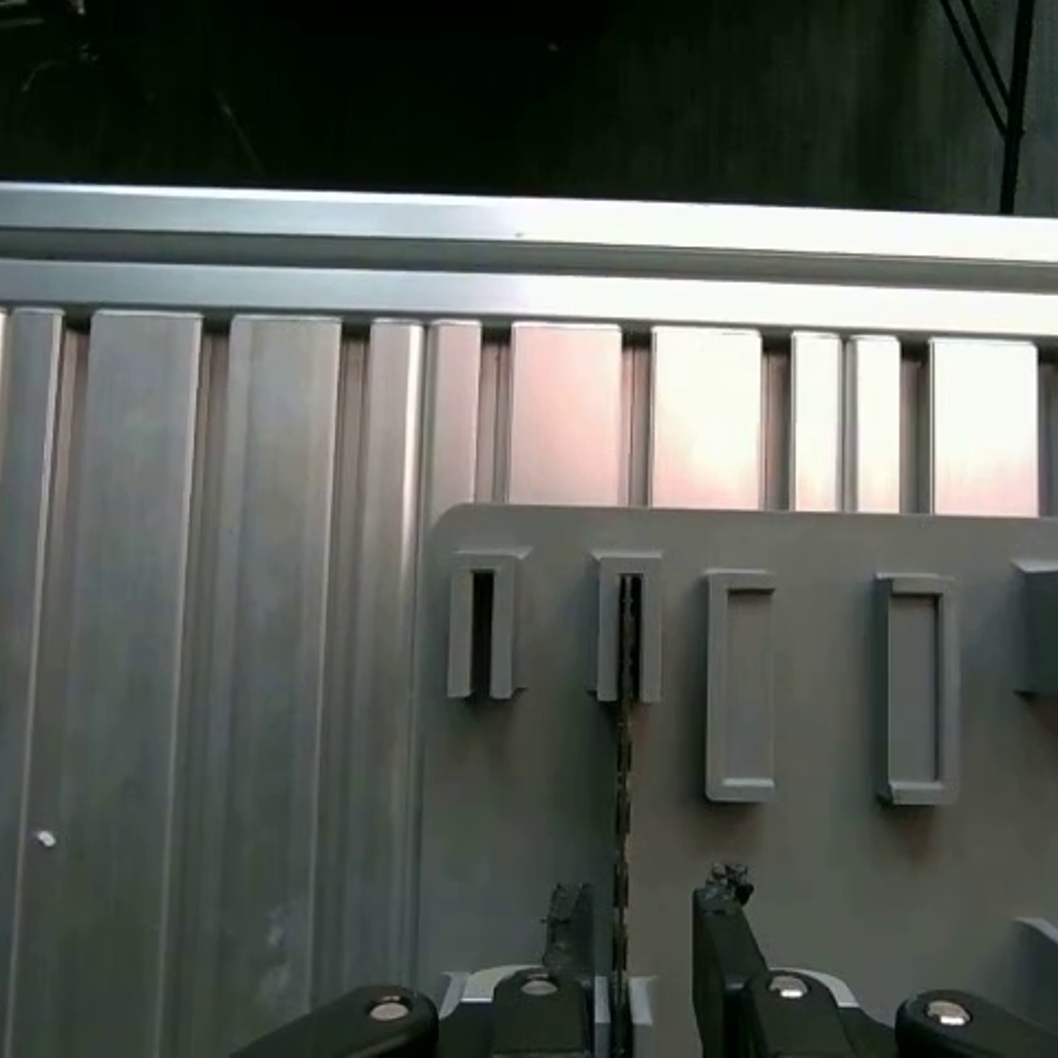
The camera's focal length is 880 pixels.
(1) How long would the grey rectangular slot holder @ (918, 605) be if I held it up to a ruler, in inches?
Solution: about 2.3in
